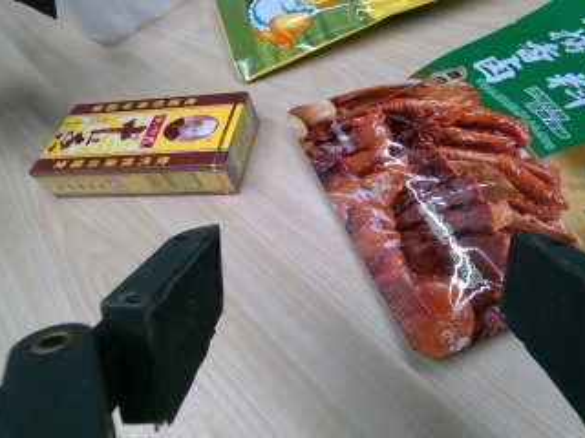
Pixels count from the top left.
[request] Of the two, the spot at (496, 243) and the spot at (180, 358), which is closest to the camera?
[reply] the spot at (180, 358)
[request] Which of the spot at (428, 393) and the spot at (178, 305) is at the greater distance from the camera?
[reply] the spot at (428, 393)
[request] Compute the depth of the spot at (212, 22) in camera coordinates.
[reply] 340 mm
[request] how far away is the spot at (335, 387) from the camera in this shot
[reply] 151 mm
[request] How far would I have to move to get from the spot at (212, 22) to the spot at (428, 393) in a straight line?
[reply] 325 mm
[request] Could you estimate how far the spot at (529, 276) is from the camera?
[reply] 85 mm
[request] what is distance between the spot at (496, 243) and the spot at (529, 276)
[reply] 81 mm
